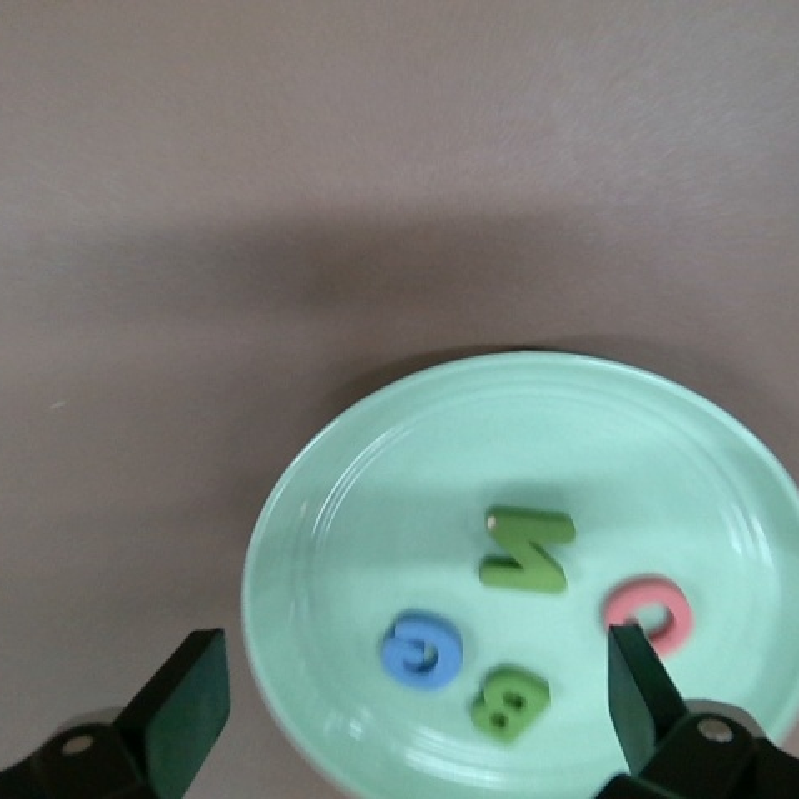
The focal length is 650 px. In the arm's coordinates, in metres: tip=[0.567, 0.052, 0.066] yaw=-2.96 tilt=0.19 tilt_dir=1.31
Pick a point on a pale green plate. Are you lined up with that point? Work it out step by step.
Pale green plate: pixel (368, 533)
Going straight down, the gripper lands at: (444, 509)
Offset right in the picture ≈ -0.028 m
Offset up in the picture ≈ -0.010 m
Picture right, in the arm's axes = (cos(yaw), sin(yaw)) = (cos(-2.96), sin(-2.96)) = (-0.984, -0.181)
Picture up, in the arm's axes = (-sin(yaw), cos(yaw)) = (0.181, -0.984)
Move = offset right * picture right + offset up * picture up = -0.028 * (-0.984, -0.181) + (-0.010) * (0.181, -0.984) = (0.026, 0.015) m
Target = tip + move = (0.567, 0.052) + (0.026, 0.015) = (0.593, 0.067) m
Distance to move = sqrt(0.026^2 + 0.015^2) = 0.030 m
Lined up (within 0.02 m)? 0.030 >= 0.02, so no
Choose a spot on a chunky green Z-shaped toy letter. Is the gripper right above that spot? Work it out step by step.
Chunky green Z-shaped toy letter: pixel (520, 531)
Going straight down, the gripper lands at: (444, 509)
Offset right in the picture ≈ 0.027 m
Offset up in the picture ≈ -0.006 m
Picture right, in the arm's axes = (cos(yaw), sin(yaw)) = (cos(-2.96), sin(-2.96)) = (-0.984, -0.181)
Picture up, in the arm's axes = (-sin(yaw), cos(yaw)) = (0.181, -0.984)
Move = offset right * picture right + offset up * picture up = 0.027 * (-0.984, -0.181) + (-0.006) * (0.181, -0.984) = (-0.028, 0.001) m
Target = tip + move = (0.567, 0.052) + (-0.028, 0.001) = (0.539, 0.053) m
Distance to move = sqrt((-0.028)^2 + 0.001^2) = 0.028 m
Lined up (within 0.02 m)? 0.028 >= 0.02, so no
